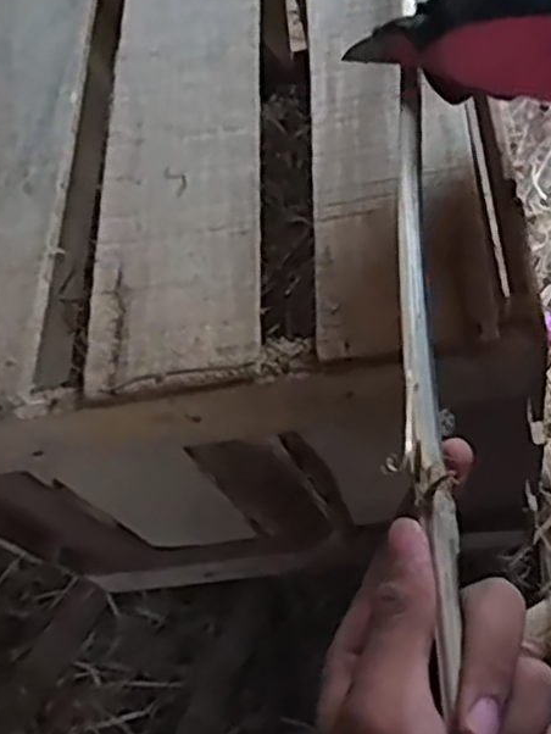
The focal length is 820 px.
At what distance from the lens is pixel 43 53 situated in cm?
57.7

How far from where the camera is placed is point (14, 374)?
1.483 feet

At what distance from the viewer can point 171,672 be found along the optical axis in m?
0.782

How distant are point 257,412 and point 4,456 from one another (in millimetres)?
142

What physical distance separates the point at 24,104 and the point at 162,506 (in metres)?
0.291

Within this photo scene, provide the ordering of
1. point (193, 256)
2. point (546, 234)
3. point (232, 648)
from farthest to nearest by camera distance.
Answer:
point (546, 234)
point (232, 648)
point (193, 256)

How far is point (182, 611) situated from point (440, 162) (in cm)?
51.3

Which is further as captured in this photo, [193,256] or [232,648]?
[232,648]

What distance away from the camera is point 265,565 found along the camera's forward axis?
714mm

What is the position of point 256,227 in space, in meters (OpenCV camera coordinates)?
(-0.008, -0.079, 0.466)

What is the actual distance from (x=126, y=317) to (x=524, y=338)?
0.688 feet

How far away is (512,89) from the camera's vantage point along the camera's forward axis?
14.96 inches

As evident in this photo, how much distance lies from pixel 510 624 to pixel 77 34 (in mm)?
489

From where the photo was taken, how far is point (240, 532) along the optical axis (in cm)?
67.1

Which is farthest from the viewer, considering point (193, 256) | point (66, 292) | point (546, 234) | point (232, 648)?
point (546, 234)

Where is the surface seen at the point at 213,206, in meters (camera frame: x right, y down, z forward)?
(-0.032, -0.092, 0.476)

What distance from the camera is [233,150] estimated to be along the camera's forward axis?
0.494 metres

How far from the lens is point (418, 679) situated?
243mm

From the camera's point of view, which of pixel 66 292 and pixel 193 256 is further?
pixel 66 292

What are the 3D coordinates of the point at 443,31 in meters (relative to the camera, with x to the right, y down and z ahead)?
(0.081, -0.161, 0.381)

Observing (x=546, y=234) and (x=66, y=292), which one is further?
(x=546, y=234)

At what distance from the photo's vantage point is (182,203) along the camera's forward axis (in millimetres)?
483
